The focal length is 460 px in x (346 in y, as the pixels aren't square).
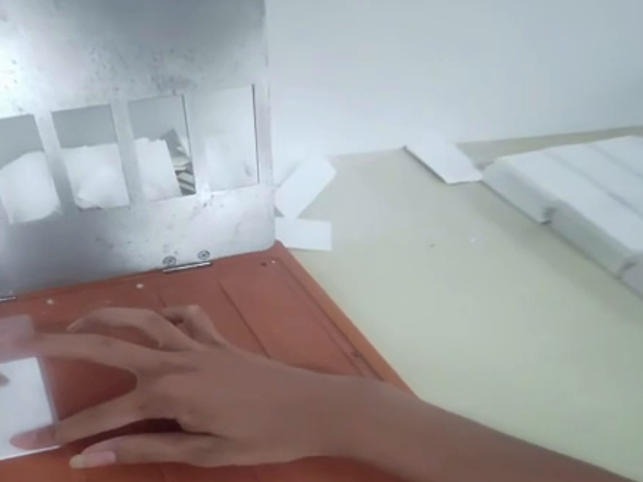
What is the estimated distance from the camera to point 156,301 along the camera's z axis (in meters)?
0.299

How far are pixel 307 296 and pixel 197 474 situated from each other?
0.176 m

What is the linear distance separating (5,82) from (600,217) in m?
0.437

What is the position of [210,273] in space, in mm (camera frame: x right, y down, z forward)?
(-73, 27, 334)

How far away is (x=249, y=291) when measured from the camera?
0.329 meters

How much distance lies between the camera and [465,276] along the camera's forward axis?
425 mm

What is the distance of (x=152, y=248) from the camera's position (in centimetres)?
31.1

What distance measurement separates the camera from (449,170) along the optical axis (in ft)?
1.791

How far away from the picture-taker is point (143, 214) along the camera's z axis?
0.994ft

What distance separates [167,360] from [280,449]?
7.8 cm

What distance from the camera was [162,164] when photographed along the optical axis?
34.8cm

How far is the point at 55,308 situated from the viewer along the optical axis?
0.268 m

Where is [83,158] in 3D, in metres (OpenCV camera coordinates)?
(-0.169, -0.089, 0.331)

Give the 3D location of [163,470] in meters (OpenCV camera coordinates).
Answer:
(-0.069, 0.152, 0.200)

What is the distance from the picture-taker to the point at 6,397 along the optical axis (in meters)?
0.201
